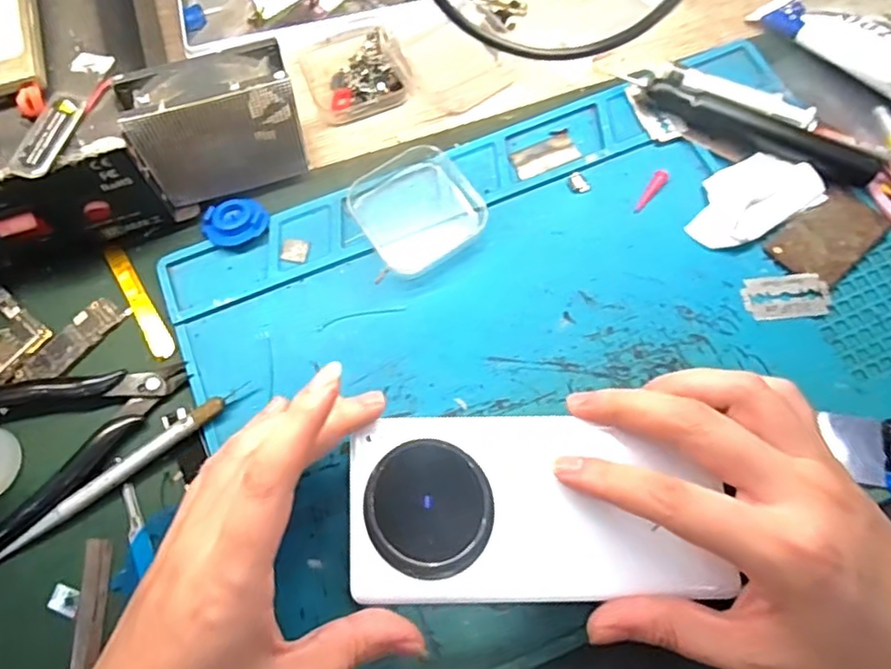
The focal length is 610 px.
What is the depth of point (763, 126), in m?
0.337
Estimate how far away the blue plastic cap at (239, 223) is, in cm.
34.5
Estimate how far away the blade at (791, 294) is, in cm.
32.0
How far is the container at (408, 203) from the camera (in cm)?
34.1
